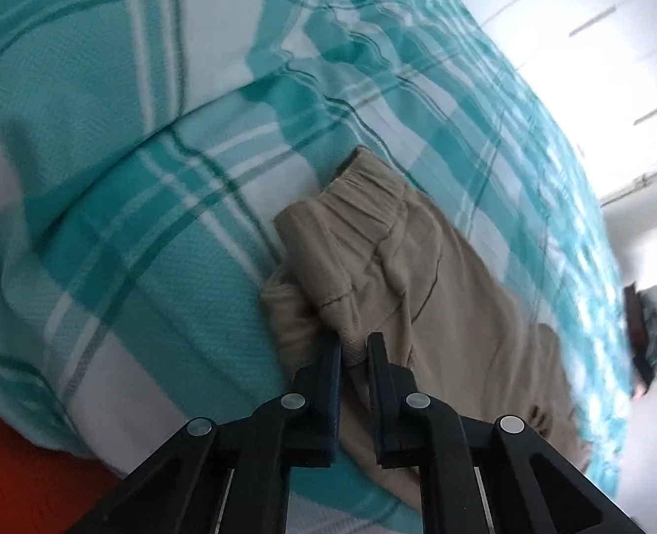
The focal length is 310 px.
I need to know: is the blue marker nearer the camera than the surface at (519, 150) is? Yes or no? This image doesn't seem to have a blue marker in it.
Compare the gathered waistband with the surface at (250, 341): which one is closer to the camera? the surface at (250, 341)
